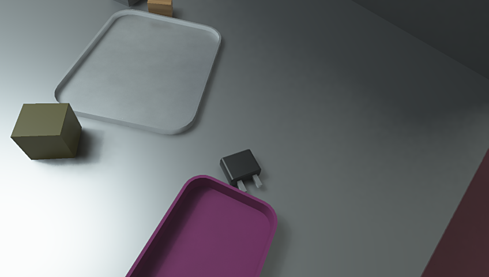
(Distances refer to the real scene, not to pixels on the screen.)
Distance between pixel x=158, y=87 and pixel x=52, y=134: 16.5 centimetres
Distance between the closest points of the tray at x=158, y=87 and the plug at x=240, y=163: 7.2 centimetres
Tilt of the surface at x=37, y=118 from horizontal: 0 deg
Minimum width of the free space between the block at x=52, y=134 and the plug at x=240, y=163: 17.9 centimetres
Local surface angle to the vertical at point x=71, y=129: 0 deg
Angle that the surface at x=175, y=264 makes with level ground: 0 deg
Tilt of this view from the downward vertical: 37 deg
